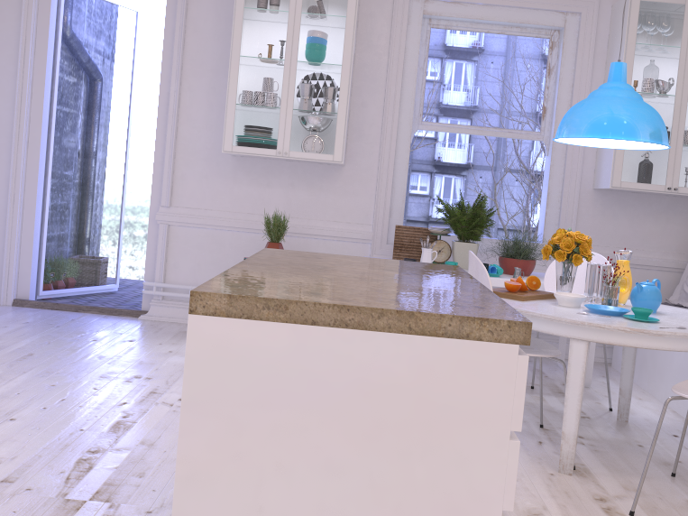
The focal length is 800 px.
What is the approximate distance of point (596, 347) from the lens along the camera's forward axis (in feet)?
19.0

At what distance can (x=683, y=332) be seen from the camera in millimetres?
3112

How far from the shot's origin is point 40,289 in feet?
20.0

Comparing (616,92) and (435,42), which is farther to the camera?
(435,42)

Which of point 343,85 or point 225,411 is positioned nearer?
point 225,411

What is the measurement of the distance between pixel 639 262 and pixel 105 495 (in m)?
4.30

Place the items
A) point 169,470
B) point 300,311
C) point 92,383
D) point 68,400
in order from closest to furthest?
point 300,311, point 169,470, point 68,400, point 92,383

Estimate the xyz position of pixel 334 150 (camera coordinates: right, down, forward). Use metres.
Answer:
(-0.07, -0.72, 5.35)

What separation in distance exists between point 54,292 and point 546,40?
13.8 ft

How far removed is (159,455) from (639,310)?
202cm

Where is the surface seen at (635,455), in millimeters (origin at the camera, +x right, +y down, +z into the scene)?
(1304, 881, 3597)

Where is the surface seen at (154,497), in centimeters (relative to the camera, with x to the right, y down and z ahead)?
(-62, 78, 266)

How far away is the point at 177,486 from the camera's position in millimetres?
1561

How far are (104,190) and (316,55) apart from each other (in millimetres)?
2361

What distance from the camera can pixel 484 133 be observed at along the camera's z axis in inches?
230

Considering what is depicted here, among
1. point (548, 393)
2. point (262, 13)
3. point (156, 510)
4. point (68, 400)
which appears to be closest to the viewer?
point (156, 510)

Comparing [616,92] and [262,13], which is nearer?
[616,92]

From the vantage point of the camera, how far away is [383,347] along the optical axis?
1.53m

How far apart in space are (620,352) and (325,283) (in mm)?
4132

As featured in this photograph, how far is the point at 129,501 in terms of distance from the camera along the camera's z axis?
2.62 meters

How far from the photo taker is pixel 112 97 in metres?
6.56

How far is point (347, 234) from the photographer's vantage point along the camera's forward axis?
18.9ft

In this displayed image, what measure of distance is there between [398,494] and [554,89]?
189 inches
